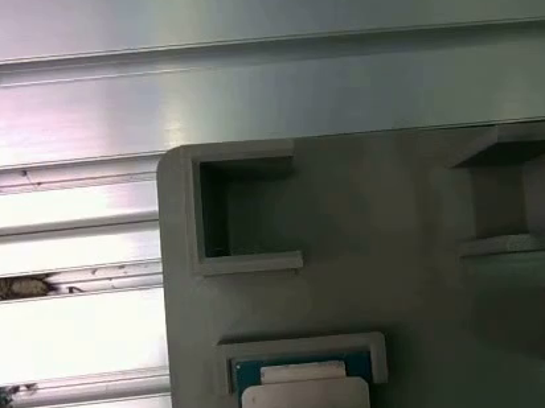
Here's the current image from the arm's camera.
- More than 10 cm between the camera and the spot at (x=389, y=130)? (Y/N)
- Y
- More than 30 cm between the camera and the spot at (x=287, y=358)? (Y/N)
- N
- More than 10 cm between the camera and the spot at (x=430, y=376)? (Y/N)
- Y
- More than 10 cm between the camera and the spot at (x=311, y=0)? (Y/N)
- Y
- More than 40 cm between the camera and the spot at (x=146, y=227)? (Y/N)
- N
- More than 8.5 cm between the camera and the spot at (x=212, y=293)? (Y/N)
- Y
